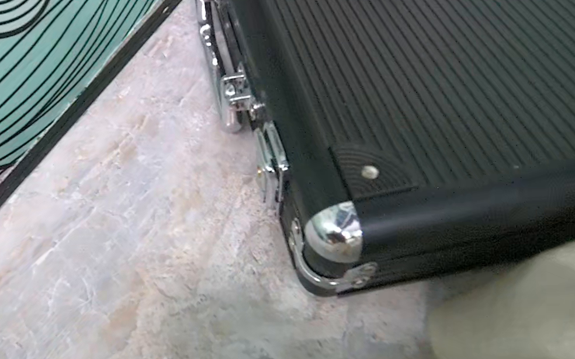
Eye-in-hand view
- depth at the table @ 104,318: 0.176 metres
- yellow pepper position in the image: not in this picture
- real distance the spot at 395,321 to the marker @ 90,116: can't see any marker
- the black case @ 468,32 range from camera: 0.201 metres
